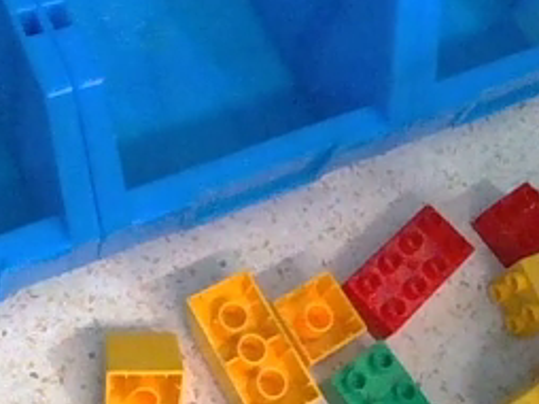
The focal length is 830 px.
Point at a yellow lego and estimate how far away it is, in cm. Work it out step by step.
Location: (257, 364)
Opposite edges: (215, 372), (283, 330)
Size in pixels = √((283 − 215)² + (372 − 330)²) = 80 px
Physical size ≈ 3.5 cm
Distance = focal length × physical size ÷ size in pixels = 830 × 3.5 ÷ 80 = 36.3 cm
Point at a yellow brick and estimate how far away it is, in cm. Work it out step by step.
Location: (319, 315)
Opposite edges: (300, 287), (339, 348)
Size in pixels = √((339 − 300)² + (348 − 287)²) = 72 px
Physical size ≈ 3.2 cm
Distance = focal length × physical size ÷ size in pixels = 830 × 3.2 ÷ 72 = 36.9 cm
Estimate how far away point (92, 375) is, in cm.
35.6
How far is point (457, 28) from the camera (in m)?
0.48
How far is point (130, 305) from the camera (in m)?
0.37
